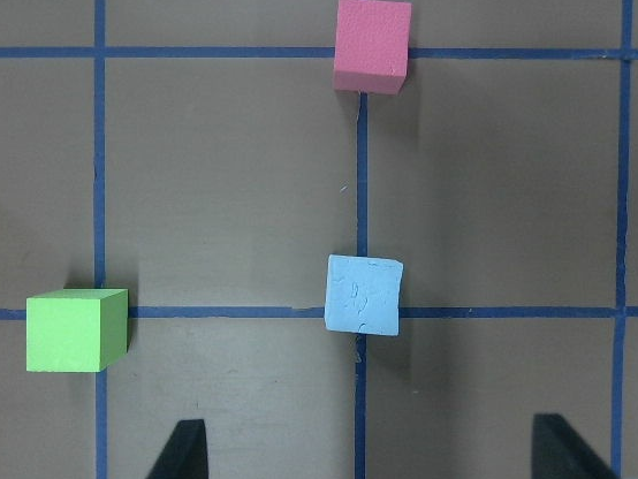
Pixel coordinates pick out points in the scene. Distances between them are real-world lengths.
Please estimate how far point (103, 477) lies from point (128, 2). Tell me briefly. -> Somewhere around 439 mm.
the depth at point (128, 2)? Tell me briefly. -> 488 mm.
I want to know how far point (80, 343) is from the camera. Tell me briefly. -> 435 mm.
How much distance separates the camera from point (60, 244)? Tell me briefly. -> The camera is 494 mm from point (60, 244).
Camera-to-point (379, 373) range? Tell me briefly. -> The depth is 495 mm.
Range to point (103, 477)? Tell me briefly. -> It's about 499 mm away.
